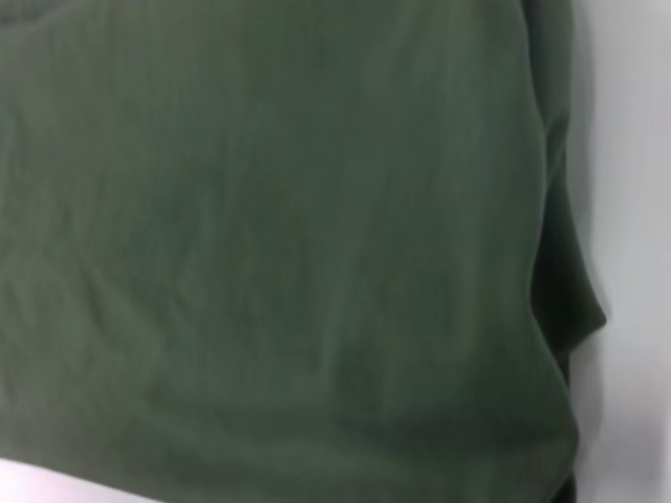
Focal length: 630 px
### At what distance from the camera does the point at (117, 248) appear?
A) 145 mm
B) 649 mm
C) 307 mm
C

### What's the distance from my viewpoint to the point at (17, 51)?
A) 184 mm
B) 334 mm
B

### In this picture, how far from the camera is the point at (269, 239)?
A) 269 mm
B) 167 mm
A

### Depth of the point at (127, 413) from the viewer?
A) 306 mm
B) 173 mm
C) 540 mm
D) 955 mm
A

### Depth to the point at (28, 259), please.
A) 339 mm
B) 77 mm
C) 712 mm
D) 161 mm
A

### What's the depth to the point at (214, 485)?
A) 629 mm
B) 295 mm
B

### From the camera, how far is the point at (138, 254)?
A) 182 mm
B) 301 mm
C) 109 mm
D) 66 mm
B

